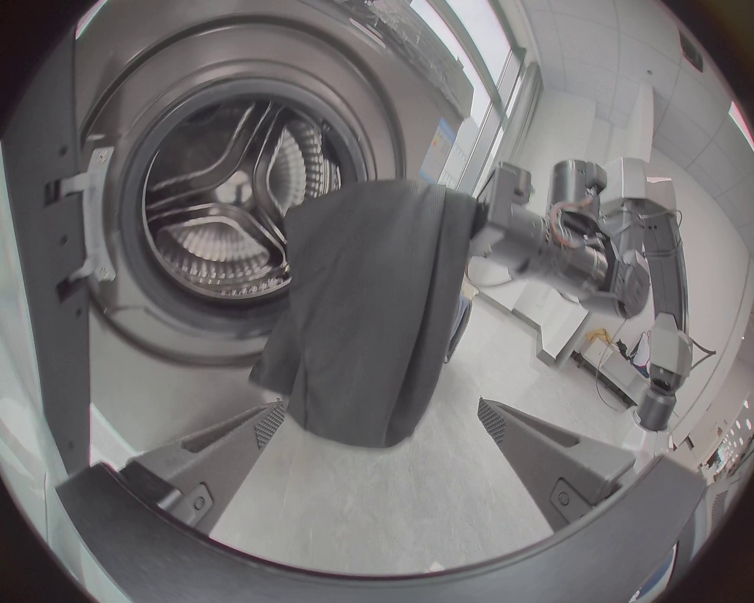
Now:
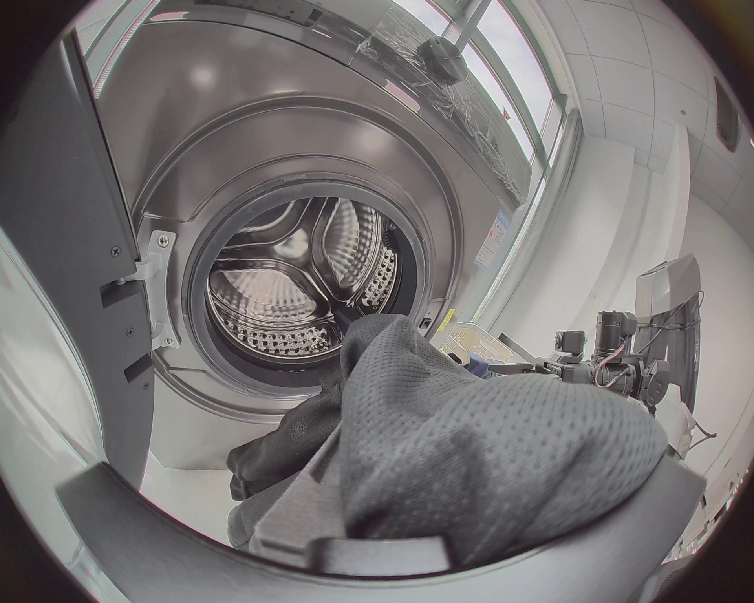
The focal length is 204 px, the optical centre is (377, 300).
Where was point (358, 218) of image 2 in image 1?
[303, 157]
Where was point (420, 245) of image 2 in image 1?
[356, 144]
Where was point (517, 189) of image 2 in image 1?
[457, 99]
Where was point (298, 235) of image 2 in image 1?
[241, 180]
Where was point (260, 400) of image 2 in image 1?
[210, 340]
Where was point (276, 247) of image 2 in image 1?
[219, 193]
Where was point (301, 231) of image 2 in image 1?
[242, 173]
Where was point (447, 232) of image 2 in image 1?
[387, 136]
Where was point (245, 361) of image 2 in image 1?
[189, 300]
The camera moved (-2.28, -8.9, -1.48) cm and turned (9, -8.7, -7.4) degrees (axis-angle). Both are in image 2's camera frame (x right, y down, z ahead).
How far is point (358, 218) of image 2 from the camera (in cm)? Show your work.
In image 1: (303, 157)
Lens distortion: too large to triangulate
Estimated depth ≈ 53.6 cm
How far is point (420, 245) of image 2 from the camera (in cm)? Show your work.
In image 1: (356, 144)
Lens distortion: too large to triangulate
Estimated depth ≈ 26.9 cm
